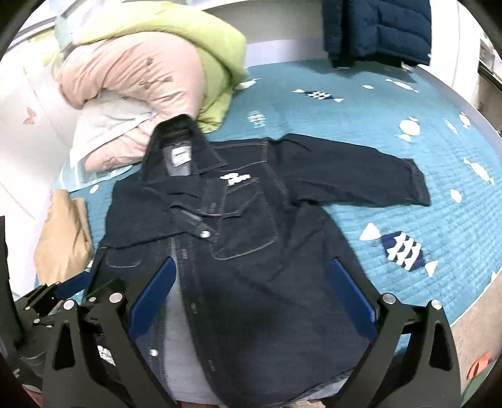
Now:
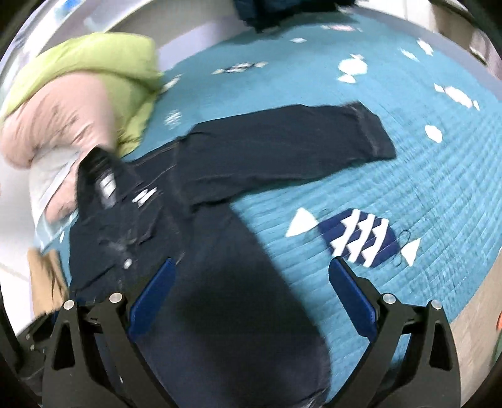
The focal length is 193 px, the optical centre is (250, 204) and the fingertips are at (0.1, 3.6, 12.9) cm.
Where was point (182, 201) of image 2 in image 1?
[283, 194]
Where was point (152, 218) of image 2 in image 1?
[245, 200]
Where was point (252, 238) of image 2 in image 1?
[341, 235]
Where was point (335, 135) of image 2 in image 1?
[396, 180]
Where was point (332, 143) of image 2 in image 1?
[394, 184]
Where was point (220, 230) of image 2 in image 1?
[317, 224]
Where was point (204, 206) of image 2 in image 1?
[306, 203]
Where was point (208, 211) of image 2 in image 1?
[310, 208]
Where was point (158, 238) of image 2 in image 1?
[247, 219]
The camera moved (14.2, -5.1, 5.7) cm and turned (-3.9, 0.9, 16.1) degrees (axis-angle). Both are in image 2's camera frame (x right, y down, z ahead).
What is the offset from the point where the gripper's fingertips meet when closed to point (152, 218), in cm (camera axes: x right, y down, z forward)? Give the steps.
In image 1: (245, 200)
Lens distortion: too large to triangulate
Estimated depth ≈ 28.6 cm
Right of the camera ≈ -15.9 cm
Down from the camera ≈ 2.3 cm
From the fingertips = (right, down, depth) - fingertips = (-15.9, 2.3, 28.6) - (0.1, 3.6, 12.9) = (-16.0, -1.3, 15.7) cm
Between the fingers? no
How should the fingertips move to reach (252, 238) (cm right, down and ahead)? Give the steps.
In image 1: (341, 235)
Lens distortion: too large to triangulate
Estimated depth ≈ 22.5 cm
Right of the camera = (x - centre x) × depth / focal length = (252 - 250) × 22.5 / 193 = 0.2 cm
Down from the camera = (y - centre y) × depth / focal length = (238 - 204) × 22.5 / 193 = 4.0 cm
From the fingertips = (right, down, depth) - fingertips = (0.2, 4.0, 22.5) - (0.1, 3.6, 12.9) = (0.1, 0.4, 9.6) cm
Between the fingers? no
